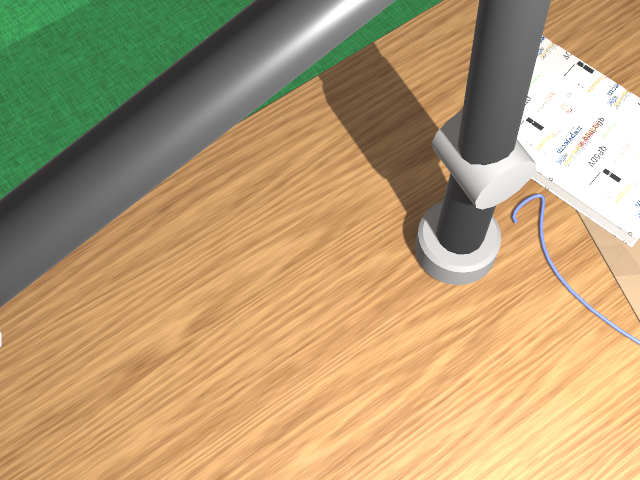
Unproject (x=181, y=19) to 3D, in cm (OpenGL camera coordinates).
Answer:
(-27.6, 44.0, -218.2)

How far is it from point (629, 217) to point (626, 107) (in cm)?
12.5

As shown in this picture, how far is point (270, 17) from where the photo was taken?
1.817ft

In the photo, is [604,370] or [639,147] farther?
[639,147]

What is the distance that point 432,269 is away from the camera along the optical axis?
1004mm

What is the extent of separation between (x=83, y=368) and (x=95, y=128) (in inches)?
17.62

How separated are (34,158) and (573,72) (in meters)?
1.21

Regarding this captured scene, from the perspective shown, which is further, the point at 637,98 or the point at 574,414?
the point at 637,98

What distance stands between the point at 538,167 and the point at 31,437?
1.737 ft

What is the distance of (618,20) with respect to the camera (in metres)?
1.16

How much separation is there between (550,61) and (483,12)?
436 millimetres

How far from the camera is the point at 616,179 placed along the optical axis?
104.9cm

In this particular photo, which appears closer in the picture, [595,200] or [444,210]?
[444,210]

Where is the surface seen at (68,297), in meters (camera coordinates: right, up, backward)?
(-0.230, -0.053, -1.000)

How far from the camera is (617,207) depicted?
1.03m

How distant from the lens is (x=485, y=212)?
926 millimetres

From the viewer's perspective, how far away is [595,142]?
3.503ft

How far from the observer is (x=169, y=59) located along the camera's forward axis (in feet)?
7.01

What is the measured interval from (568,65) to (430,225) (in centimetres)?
24.6

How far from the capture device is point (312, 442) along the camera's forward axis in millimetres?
944

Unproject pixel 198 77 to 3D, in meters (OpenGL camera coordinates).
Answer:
(-0.062, 0.082, -0.555)
